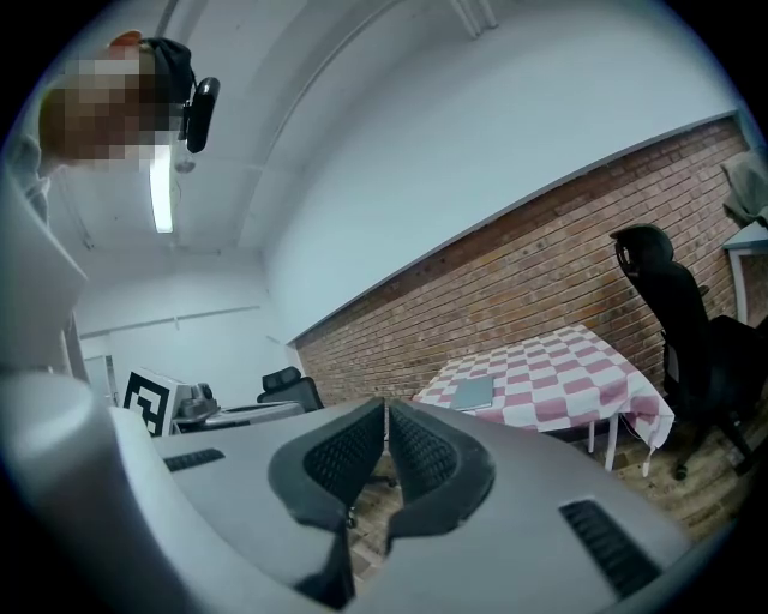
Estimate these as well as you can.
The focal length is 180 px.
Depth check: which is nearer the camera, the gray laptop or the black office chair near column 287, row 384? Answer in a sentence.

The gray laptop sits closer.

